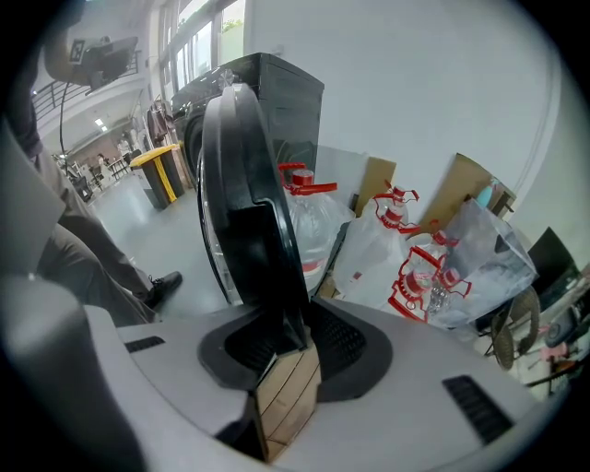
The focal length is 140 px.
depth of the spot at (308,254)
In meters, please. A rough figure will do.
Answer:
From the lens, the spot at (308,254) is about 0.47 m away.
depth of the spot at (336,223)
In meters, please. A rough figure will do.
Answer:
From the lens, the spot at (336,223) is about 0.45 m away.
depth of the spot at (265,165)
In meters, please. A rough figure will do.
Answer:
From the lens, the spot at (265,165) is about 0.07 m away.
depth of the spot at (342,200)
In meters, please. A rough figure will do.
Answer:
From the lens, the spot at (342,200) is about 0.99 m away.
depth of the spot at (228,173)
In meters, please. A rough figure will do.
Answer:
From the lens, the spot at (228,173) is about 0.07 m away.
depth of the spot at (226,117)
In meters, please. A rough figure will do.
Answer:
From the lens, the spot at (226,117) is about 0.07 m away.
